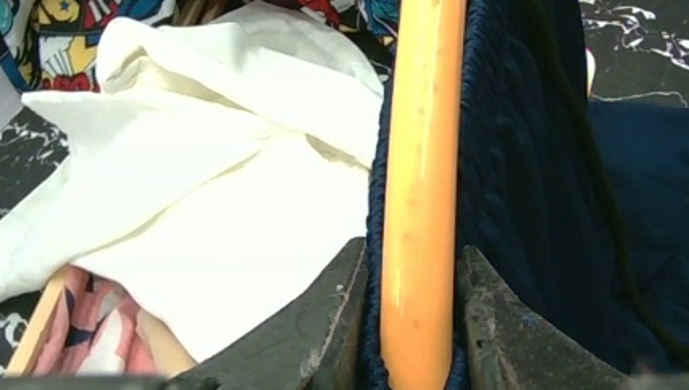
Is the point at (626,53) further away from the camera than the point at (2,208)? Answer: no
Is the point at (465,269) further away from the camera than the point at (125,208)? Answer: no
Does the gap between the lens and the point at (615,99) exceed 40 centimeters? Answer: yes
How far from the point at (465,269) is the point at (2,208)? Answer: 65 centimeters
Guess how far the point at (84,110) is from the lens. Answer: 55 centimeters
